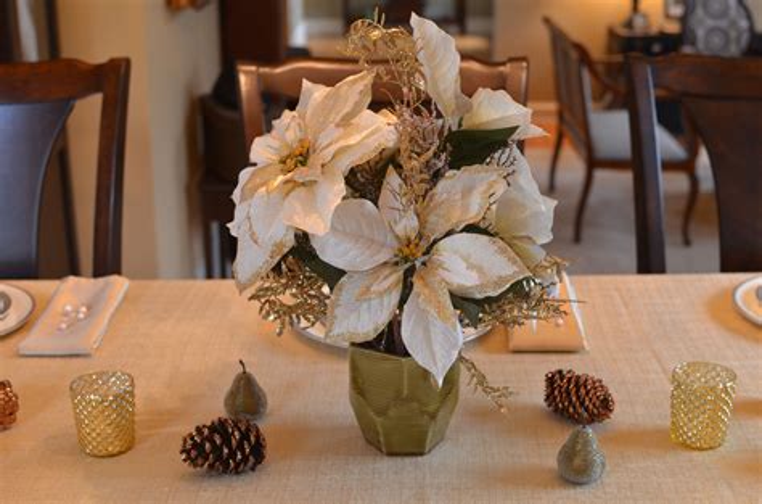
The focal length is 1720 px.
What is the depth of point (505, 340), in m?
2.080
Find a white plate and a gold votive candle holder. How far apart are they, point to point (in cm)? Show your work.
White plate: pixel (320, 334), depth ≈ 208.2 cm
Gold votive candle holder: pixel (701, 404), depth ≈ 181.2 cm
Difference across the image ≈ 41.6 cm
Depth difference = 208.2 - 181.2 = 27.0 cm
Distance = sqrt(difference across the image^2 + depth difference^2) = sqrt(41.6^2 + 27.0^2) = 49.6 cm
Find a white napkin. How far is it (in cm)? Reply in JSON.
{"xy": [76, 330], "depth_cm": 209.1}
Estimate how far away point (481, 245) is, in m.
1.659
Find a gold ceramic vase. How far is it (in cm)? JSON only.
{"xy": [399, 401], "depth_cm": 178.8}
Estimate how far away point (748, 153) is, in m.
2.481
